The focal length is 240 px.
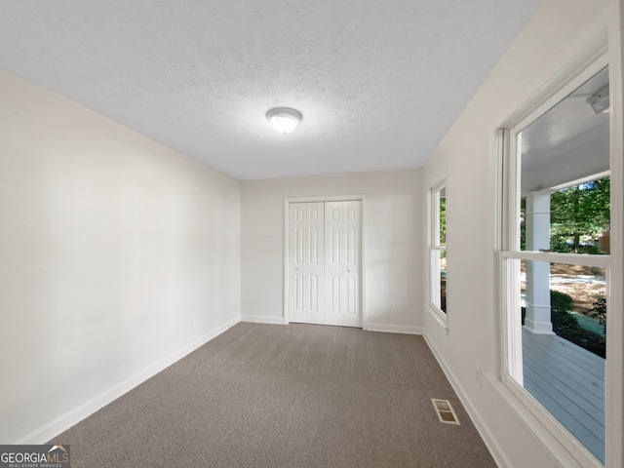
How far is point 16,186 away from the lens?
61.6 inches

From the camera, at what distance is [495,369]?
5.03ft

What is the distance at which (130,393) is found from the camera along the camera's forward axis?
7.29 ft

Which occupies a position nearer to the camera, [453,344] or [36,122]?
[36,122]

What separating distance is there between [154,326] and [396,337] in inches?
120

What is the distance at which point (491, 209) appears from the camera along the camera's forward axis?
1573 millimetres

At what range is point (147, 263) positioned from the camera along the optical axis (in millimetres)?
2504

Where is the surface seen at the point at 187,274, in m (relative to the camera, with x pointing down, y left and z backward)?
(0.51, 1.55, -3.06)

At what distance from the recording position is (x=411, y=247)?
12.1 ft

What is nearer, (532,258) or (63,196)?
(532,258)

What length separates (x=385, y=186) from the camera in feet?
12.5

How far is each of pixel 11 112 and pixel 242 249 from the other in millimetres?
3003

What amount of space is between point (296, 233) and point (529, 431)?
11.1ft

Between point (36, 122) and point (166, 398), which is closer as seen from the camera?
point (36, 122)

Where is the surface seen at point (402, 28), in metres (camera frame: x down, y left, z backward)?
(-1.02, -0.45, -1.22)

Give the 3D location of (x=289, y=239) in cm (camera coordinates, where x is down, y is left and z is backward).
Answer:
(9, 39, -416)

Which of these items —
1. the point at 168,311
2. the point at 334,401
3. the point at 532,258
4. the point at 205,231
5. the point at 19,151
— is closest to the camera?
the point at 532,258

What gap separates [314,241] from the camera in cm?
409

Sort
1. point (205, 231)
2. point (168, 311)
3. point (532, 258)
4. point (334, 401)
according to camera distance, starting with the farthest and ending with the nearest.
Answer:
point (205, 231), point (168, 311), point (334, 401), point (532, 258)

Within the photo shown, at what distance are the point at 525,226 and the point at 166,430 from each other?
2.74 metres

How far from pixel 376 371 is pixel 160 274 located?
2541 mm

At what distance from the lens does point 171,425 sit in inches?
71.9

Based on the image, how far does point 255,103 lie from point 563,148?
72.9 inches
